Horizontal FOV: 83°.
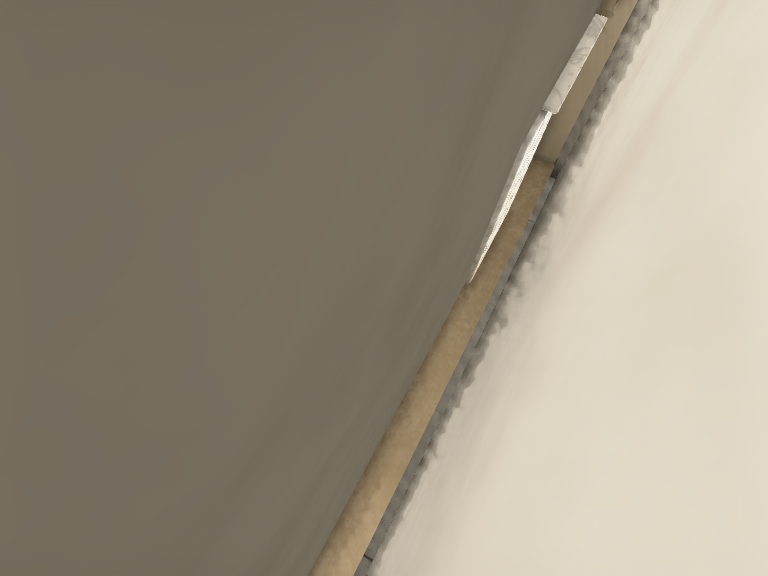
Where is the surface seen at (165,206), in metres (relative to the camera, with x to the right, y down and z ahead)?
(-0.069, -0.026, 0.136)

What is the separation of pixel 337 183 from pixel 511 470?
226 millimetres

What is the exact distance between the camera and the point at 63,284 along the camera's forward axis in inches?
4.56

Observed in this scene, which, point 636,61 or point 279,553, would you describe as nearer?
point 279,553

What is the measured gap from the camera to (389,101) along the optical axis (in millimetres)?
257

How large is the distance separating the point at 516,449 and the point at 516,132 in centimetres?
86.7

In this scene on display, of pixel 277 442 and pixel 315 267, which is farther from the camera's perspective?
pixel 277 442

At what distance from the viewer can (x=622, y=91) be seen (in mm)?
960

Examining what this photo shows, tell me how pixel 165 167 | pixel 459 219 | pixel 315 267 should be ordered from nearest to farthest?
pixel 165 167 → pixel 315 267 → pixel 459 219

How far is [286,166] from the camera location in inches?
7.41

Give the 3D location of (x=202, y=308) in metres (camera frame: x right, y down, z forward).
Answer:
(-0.075, 0.009, 0.180)

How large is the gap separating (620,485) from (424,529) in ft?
1.705

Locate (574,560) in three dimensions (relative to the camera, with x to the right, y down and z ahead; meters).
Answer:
(0.069, 0.098, 0.156)

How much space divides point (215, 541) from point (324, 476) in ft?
1.317

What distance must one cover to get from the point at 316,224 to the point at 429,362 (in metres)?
1.619

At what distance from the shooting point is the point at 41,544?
15.6 centimetres

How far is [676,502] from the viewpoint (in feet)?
0.387

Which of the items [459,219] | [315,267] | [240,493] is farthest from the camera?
[459,219]

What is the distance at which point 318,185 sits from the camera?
0.734 ft

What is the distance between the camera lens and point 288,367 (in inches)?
12.22

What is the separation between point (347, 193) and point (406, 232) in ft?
0.642

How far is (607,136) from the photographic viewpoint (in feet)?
2.604

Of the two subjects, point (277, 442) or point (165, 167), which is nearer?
point (165, 167)
